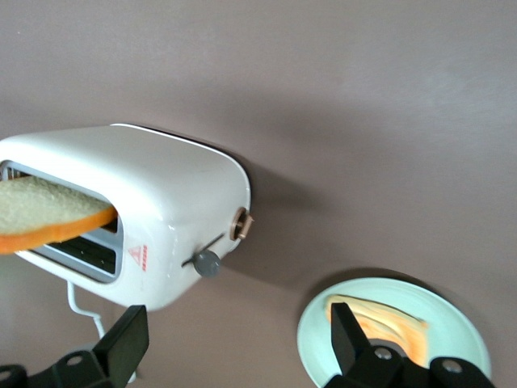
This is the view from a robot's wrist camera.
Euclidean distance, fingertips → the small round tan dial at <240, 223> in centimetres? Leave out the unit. 19.7
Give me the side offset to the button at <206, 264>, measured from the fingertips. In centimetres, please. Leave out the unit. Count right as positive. -3.7
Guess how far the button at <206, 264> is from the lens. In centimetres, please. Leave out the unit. 25.7
